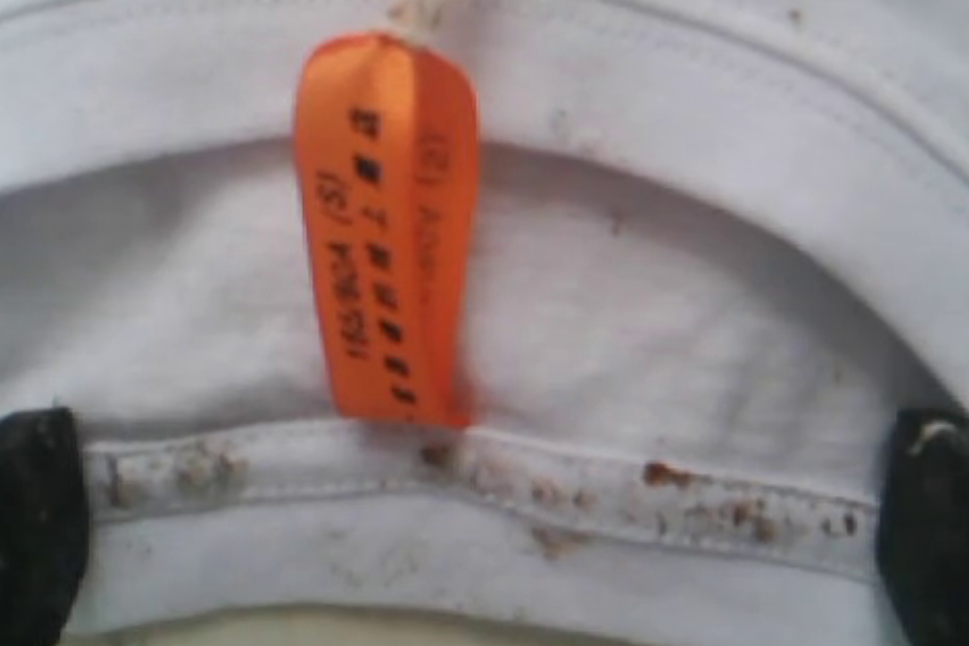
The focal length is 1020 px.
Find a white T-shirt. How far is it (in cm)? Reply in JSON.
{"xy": [798, 42], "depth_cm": 10.5}
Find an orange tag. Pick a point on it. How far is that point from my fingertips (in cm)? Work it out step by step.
Where the fingertips would meet: pixel (493, 483), depth ≈ 12.0 cm
Orange tag: pixel (388, 112), depth ≈ 8.7 cm
Ahead = object depth - fingertip depth = 8.7 - 12.0 = -3.3 cm
Right of the fingertips ≈ -0.9 cm
Down from the fingertips ≈ -4.0 cm
Straight-line distance = sqrt(ahead^2 + right^2 + down^2) = sqrt((-3.3)^2 + (-0.9)^2 + (-4.0)^2) = 5.3 cm
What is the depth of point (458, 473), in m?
0.120
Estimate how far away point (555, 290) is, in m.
0.113
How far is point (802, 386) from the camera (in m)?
0.116
